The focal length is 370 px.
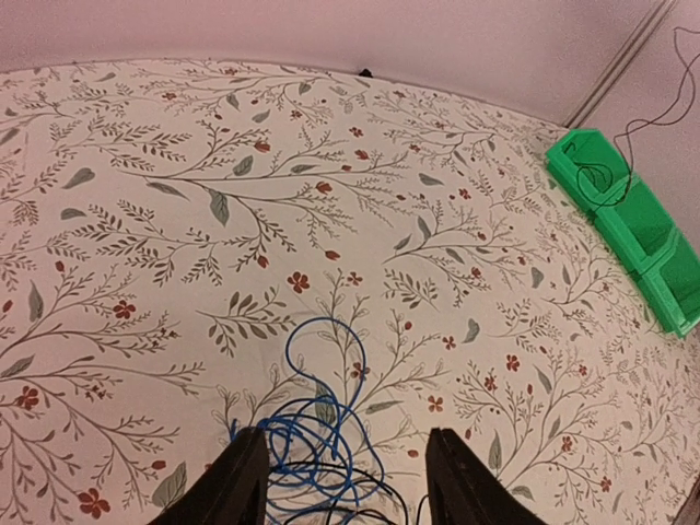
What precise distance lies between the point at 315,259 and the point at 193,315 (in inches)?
4.11

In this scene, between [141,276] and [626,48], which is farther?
[626,48]

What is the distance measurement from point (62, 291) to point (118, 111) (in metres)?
0.20

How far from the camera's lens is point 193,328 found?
22.8cm

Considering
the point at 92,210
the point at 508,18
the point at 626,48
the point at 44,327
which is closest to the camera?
the point at 44,327

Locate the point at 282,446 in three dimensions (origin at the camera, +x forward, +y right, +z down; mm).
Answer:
(205, -39, 115)

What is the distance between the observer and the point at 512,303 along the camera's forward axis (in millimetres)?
338

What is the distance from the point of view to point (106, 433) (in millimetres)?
171

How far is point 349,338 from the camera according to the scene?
26.3cm

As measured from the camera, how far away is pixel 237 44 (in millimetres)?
433

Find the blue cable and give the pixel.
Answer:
[318, 432]

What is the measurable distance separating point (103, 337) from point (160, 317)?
42mm

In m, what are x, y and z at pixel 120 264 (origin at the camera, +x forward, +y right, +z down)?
(0.233, -0.161, 0.005)

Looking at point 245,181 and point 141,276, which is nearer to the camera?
point 141,276

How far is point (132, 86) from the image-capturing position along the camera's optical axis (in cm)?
33.7

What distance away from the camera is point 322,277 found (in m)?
0.28

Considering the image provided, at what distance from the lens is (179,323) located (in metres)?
0.23

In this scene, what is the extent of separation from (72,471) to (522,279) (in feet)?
1.37
